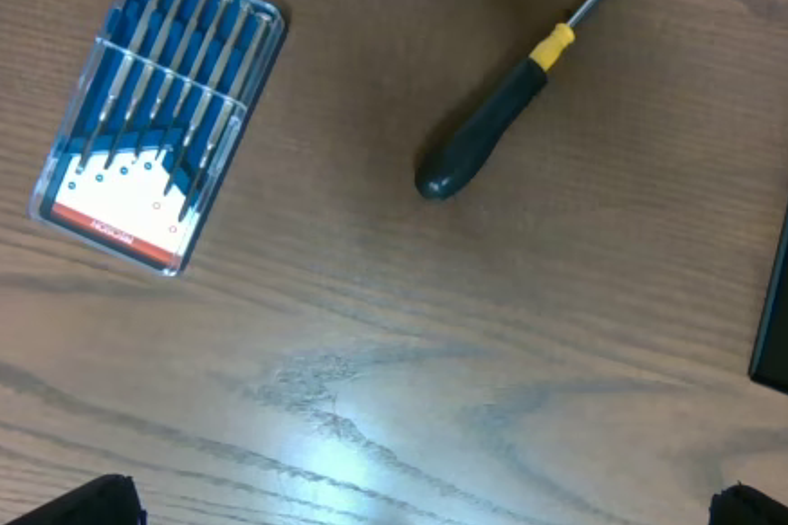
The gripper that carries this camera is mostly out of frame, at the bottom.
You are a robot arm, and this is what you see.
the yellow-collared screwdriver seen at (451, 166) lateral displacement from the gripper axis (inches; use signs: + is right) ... 0.4
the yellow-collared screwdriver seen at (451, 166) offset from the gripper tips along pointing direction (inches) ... 7.5
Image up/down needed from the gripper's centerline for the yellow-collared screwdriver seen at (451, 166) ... up
